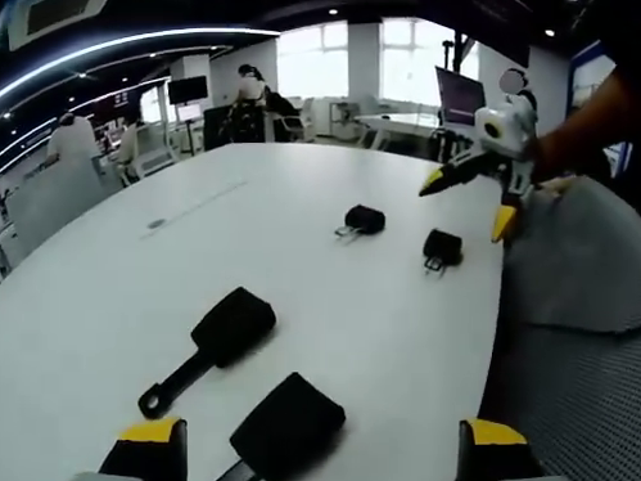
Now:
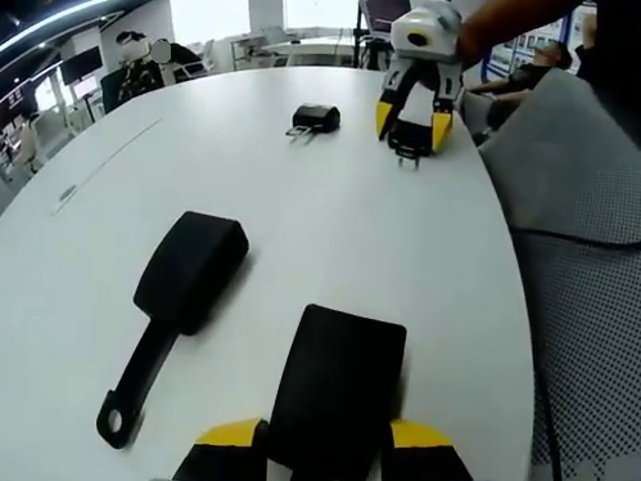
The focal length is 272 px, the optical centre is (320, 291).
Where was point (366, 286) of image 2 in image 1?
[347, 369]
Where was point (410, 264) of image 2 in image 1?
[387, 360]
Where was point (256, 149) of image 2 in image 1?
[310, 239]
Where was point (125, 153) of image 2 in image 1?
[210, 207]
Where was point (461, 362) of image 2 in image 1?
[396, 440]
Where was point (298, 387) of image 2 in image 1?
[265, 414]
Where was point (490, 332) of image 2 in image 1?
[432, 425]
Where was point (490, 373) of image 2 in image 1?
[418, 455]
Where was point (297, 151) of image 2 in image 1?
[341, 247]
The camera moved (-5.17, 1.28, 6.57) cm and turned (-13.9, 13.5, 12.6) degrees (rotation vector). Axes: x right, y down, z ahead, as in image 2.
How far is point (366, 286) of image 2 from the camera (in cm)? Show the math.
Same point in image 1: (347, 369)
Lens distortion: small
With the camera's turn undone = (347, 369) rotated by (13.9, -13.5, -12.6) degrees = (292, 301)
Parallax in x = 292 - 366 = -74 px
Pixels from centre = 292 - 320 = -28 px
Depth = (focal length * move right - pixels from centre * move ahead) / parallax = (272 * (-5.17) - (-28) * 6.57) / (-74) = (-1406.24 - (-183.96)) / (-74) = -1222.28 / (-74) = 16.5 cm
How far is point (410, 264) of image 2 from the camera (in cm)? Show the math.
Same point in image 1: (387, 360)
Lens distortion: small
With the camera's turn undone = (387, 360) rotated by (13.9, -13.5, -12.6) degrees = (326, 283)
Parallax in x = 326 - 410 = -84 px
Pixels from centre = 326 - 320 = 6 px
Depth = (focal length * move right - pixels from centre * move ahead) / parallax = (272 * (-5.17) - 6 * 6.57) / (-84) = (-1406.24 - 39.42) / (-84) = -1445.66 / (-84) = 17.2 cm
